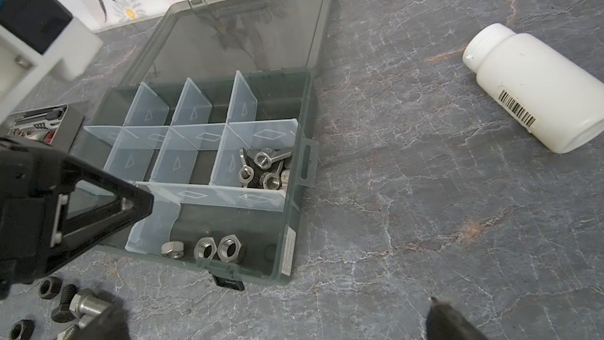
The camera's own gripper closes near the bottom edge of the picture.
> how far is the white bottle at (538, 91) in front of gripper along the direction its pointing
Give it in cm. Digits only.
15.8
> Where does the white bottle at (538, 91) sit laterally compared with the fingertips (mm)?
right: 194
